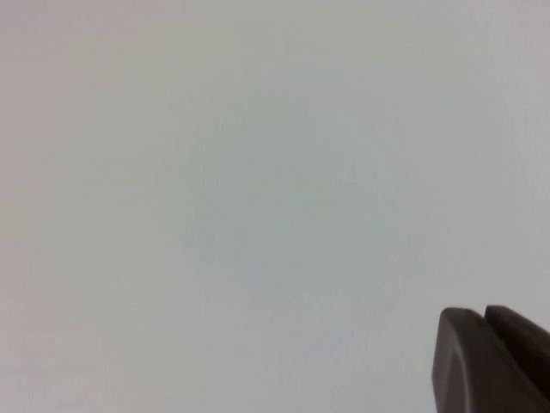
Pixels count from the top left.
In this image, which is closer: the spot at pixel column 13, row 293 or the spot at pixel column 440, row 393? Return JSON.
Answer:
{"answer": "spot at pixel column 440, row 393"}
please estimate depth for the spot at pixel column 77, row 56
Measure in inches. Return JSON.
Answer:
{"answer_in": 16.7}
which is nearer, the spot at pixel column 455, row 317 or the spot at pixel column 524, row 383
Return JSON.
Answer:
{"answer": "spot at pixel column 524, row 383"}
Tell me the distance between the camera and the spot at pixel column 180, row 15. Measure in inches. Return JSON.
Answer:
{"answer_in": 16.6}
